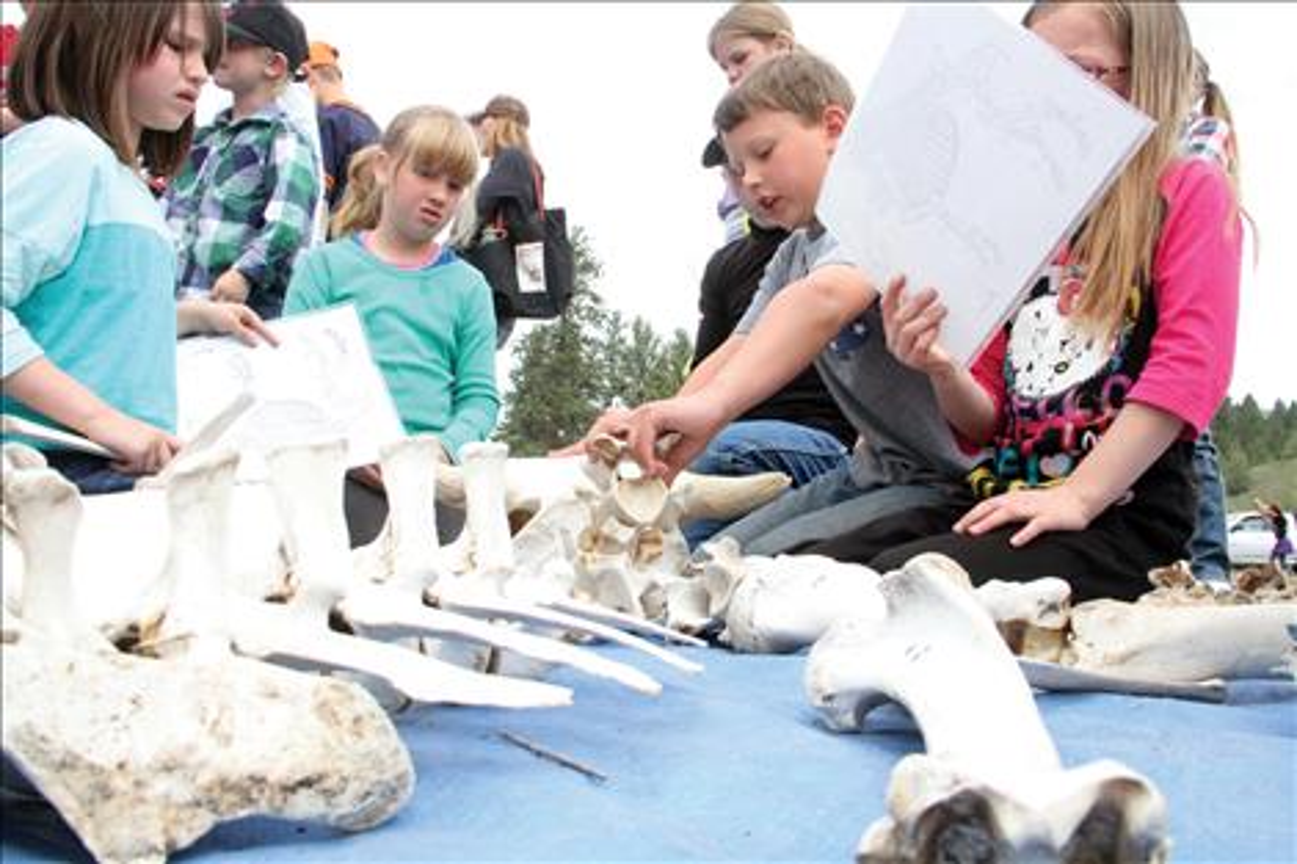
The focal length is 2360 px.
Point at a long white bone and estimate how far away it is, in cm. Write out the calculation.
Location: (972, 738)
Opposite edges: (843, 619), (1163, 859)
Size in the image = √((1163 - 843)² + (859 - 619)²) = 400 px
Real size ≈ 29.0 cm
Distance = focal length × real size / size in the image = 2360 × 29.0 / 400 = 171.1 cm
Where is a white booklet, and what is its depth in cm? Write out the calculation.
Location: (291, 387)
Opposite edges: (177, 382), (390, 396)
Size in the image = √((390 - 177)² + (396 - 382)²) = 213 px
Real size ≈ 25.7 cm
Distance = focal length × real size / size in the image = 2360 × 25.7 / 213 = 284.8 cm
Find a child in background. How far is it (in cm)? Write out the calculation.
Location: (412, 285)
Opposite edges: (379, 523), (401, 114)
Size in the image = √((401 - 379)² + (523 - 114)²) = 410 px
Real size ≈ 60.7 cm
Distance = focal length × real size / size in the image = 2360 × 60.7 / 410 = 349.4 cm
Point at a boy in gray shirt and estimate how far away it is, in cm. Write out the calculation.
Location: (807, 329)
Opposite edges: (774, 59), (834, 534)
Size in the image = √((834 - 774)² + (534 - 59)²) = 479 px
Real size ≈ 58.2 cm
Distance = focal length × real size / size in the image = 2360 × 58.2 / 479 = 286.7 cm
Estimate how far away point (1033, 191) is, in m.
2.271
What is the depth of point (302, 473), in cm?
196.7
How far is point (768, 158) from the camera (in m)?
2.906
